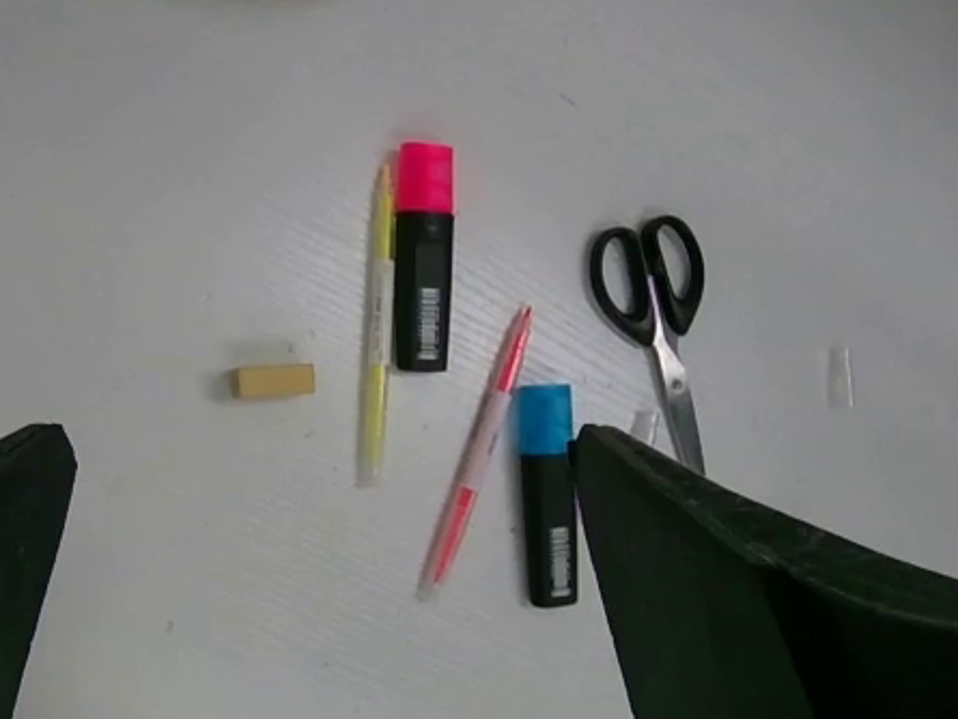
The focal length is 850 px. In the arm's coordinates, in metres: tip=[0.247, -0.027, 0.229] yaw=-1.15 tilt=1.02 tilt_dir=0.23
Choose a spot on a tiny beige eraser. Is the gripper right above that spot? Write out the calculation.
Tiny beige eraser: at (255, 382)
Spot straight below the gripper: (193, 438)
Offset right in the image: about 0.022 m
Offset up in the image: about 0.023 m
Image right, in the arm's axes = (cos(yaw), sin(yaw)) = (cos(-1.15), sin(-1.15)) = (0.408, -0.913)
Image up, in the arm's axes = (-sin(yaw), cos(yaw)) = (0.913, 0.408)
Move = offset right * image right + offset up * image up = 0.022 * (0.408, -0.913) + 0.023 * (0.913, 0.408) = (0.030, -0.011) m
Target = tip + move = (0.247, -0.027) + (0.030, -0.011) = (0.277, -0.038) m
Distance to move = sqrt(0.030^2 + (-0.011)^2) = 0.032 m
Lined up (within 0.02 m)? 0.032 >= 0.02, so no
